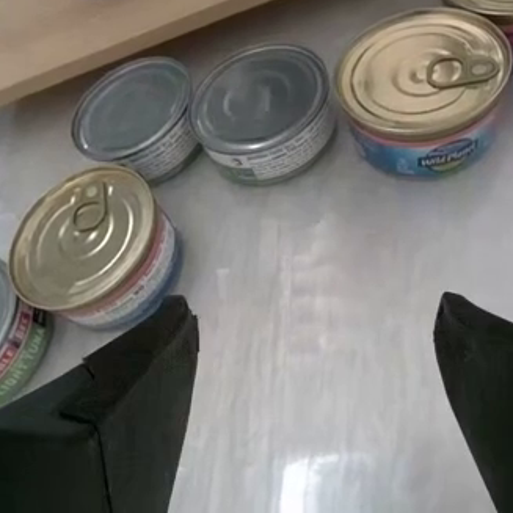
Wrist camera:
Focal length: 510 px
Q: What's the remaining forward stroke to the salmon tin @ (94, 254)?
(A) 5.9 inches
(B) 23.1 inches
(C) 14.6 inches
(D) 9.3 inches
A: A
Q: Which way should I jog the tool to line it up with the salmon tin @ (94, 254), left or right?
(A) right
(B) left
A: B
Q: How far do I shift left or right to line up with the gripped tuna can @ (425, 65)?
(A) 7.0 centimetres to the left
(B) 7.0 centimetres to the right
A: B
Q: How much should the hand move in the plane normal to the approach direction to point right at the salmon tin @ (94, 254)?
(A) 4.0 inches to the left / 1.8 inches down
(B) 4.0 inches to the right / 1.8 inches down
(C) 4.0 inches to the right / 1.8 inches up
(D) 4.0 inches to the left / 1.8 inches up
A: A
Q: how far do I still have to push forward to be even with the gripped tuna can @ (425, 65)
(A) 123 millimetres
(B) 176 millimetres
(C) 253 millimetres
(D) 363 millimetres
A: B
